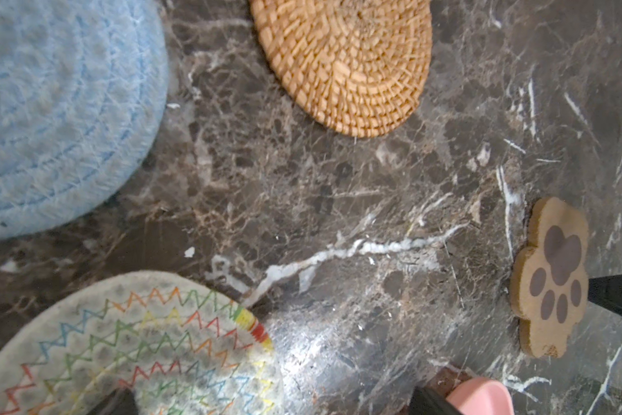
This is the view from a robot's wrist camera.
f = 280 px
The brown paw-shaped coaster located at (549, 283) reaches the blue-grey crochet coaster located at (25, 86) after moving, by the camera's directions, 29.5 centimetres left, 7.2 centimetres up and 14.4 centimetres back.
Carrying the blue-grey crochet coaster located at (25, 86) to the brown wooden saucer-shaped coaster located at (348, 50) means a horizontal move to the right in the frame.
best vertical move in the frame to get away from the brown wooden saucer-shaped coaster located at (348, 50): down
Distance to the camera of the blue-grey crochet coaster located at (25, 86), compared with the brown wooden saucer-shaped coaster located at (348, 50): closer.
